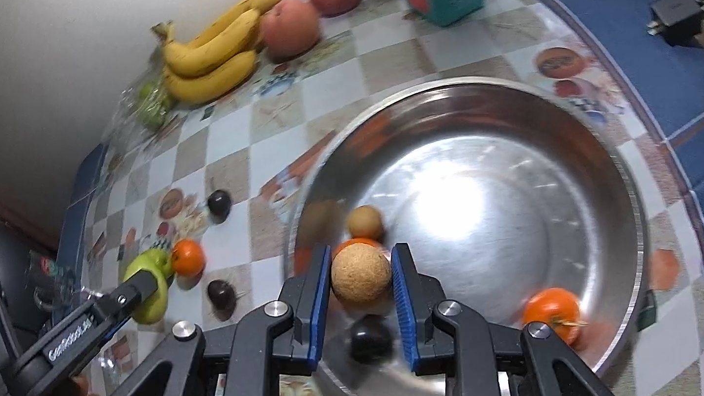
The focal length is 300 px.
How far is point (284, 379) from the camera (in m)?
0.185
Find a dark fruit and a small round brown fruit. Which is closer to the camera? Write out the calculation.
Dark fruit: pixel (371, 336), depth ≈ 16.1 cm
Small round brown fruit: pixel (363, 224), depth ≈ 19.6 cm
Comparison: 16.1 < 19.6
Closer to the camera: dark fruit
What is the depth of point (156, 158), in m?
0.375
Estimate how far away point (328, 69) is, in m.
0.308
